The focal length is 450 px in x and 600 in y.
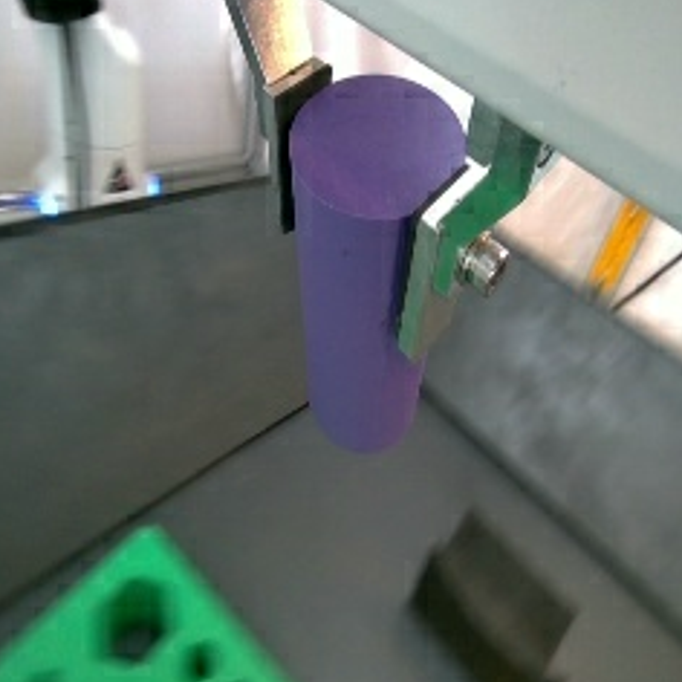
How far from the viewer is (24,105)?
2.521 ft

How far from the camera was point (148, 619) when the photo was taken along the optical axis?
34.9 cm

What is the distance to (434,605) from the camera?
1.312 ft

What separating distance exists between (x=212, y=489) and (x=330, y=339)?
35.0 cm

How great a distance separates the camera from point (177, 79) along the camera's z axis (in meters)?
0.934

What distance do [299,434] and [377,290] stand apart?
0.418 m

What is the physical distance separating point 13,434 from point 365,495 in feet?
1.094

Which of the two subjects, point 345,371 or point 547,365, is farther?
point 547,365

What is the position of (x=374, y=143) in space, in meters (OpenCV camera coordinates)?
(0.009, -0.041, 0.128)

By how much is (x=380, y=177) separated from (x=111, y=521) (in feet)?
1.252

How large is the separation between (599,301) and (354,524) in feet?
1.287

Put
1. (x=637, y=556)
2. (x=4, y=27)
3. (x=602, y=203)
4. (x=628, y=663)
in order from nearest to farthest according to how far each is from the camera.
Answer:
(x=628, y=663), (x=637, y=556), (x=602, y=203), (x=4, y=27)

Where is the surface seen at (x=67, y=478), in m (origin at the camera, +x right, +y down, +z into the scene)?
(-0.233, 0.088, 0.374)

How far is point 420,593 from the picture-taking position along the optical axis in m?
0.409

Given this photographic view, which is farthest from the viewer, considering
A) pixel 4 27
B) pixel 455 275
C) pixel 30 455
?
pixel 4 27

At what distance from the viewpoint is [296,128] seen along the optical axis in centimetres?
13.0

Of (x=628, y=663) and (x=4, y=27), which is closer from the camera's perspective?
(x=628, y=663)

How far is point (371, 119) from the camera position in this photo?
0.133 meters

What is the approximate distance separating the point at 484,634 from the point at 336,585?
0.133 metres

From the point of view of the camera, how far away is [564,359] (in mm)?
588

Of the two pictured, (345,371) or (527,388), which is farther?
(527,388)

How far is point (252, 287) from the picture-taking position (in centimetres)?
51.7

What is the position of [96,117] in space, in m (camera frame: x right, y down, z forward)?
(-0.288, -0.198, 0.525)
